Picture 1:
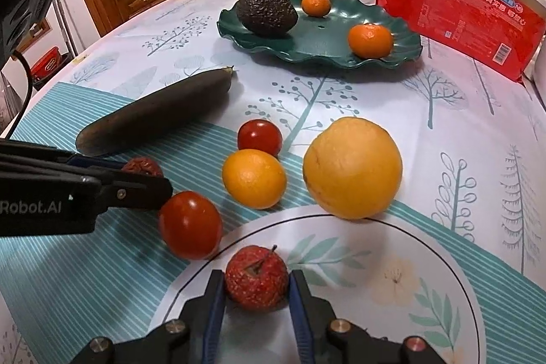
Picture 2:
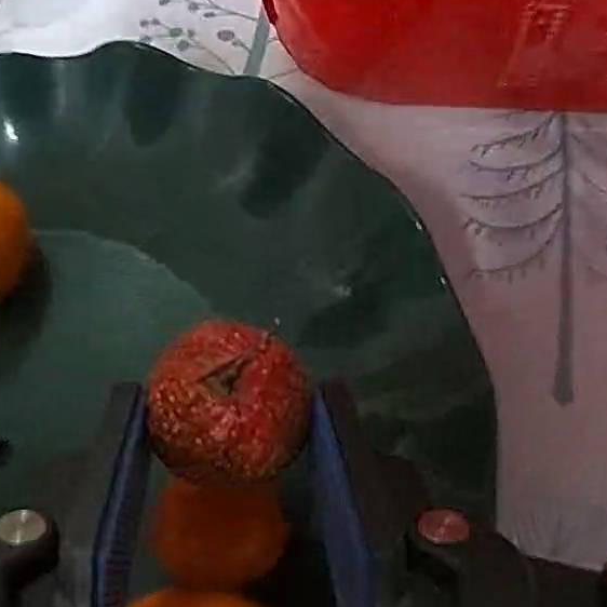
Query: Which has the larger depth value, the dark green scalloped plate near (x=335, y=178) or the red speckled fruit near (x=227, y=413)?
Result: dark green scalloped plate
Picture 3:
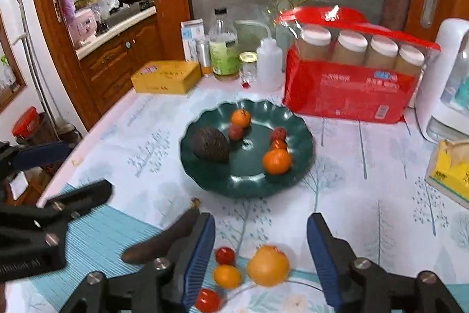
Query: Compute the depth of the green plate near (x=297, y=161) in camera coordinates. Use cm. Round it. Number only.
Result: 39
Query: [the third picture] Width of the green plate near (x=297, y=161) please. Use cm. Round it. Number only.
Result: 24
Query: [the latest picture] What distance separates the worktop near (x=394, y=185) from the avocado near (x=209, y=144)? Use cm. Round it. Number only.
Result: 33
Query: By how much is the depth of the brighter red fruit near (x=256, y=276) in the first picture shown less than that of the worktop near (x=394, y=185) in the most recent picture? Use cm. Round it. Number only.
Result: 27
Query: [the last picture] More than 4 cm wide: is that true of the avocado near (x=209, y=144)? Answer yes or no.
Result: yes
